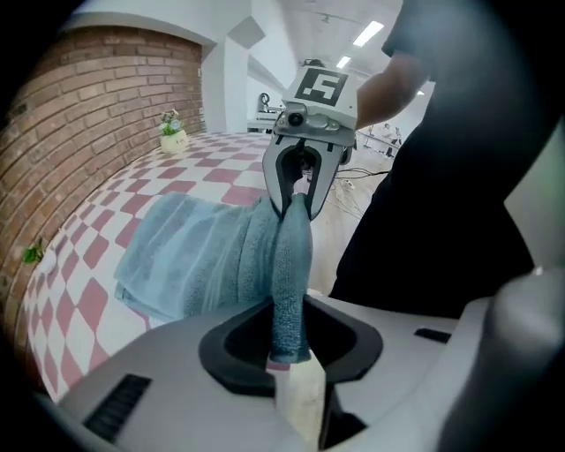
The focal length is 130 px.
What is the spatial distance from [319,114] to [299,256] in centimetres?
16.5

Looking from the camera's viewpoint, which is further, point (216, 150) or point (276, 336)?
point (216, 150)

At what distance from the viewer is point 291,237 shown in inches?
4.65

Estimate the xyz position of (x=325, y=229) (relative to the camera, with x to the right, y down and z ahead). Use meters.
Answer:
(0.390, 0.021, 1.245)

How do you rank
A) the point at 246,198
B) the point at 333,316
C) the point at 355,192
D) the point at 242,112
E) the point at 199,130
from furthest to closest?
1. the point at 355,192
2. the point at 242,112
3. the point at 199,130
4. the point at 246,198
5. the point at 333,316

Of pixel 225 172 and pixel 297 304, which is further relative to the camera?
pixel 225 172

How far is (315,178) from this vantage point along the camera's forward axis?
0.483 ft

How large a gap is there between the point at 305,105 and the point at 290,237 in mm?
151

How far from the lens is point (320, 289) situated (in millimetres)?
855

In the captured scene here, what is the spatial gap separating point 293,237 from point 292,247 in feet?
0.035

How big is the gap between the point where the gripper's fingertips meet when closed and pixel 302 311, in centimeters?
2.1

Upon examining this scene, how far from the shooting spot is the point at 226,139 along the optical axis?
0.547m

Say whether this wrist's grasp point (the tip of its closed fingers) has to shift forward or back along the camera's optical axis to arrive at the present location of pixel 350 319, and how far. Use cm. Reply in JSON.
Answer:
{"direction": "back", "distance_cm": 5.0}

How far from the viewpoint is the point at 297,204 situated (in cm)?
15.2

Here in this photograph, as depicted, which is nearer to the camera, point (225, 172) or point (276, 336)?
point (276, 336)

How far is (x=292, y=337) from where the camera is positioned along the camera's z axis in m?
0.079

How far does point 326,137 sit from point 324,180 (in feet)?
0.191

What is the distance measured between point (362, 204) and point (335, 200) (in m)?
0.397

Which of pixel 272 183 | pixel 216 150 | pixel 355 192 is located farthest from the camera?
pixel 355 192

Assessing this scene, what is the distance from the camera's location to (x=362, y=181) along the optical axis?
2.161 metres

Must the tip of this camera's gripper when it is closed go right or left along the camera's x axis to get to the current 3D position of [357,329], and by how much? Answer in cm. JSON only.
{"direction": "right", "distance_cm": 2.7}

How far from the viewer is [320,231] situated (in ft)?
4.003

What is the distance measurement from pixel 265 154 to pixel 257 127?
150.5 cm

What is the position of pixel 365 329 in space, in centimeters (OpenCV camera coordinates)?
(3.8, 4.8, 4.8)

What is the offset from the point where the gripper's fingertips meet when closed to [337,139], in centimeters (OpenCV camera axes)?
(5.7, -16.1, 2.9)

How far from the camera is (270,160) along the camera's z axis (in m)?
0.159

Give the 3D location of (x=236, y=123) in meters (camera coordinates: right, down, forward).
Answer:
(-0.422, -0.914, 0.943)
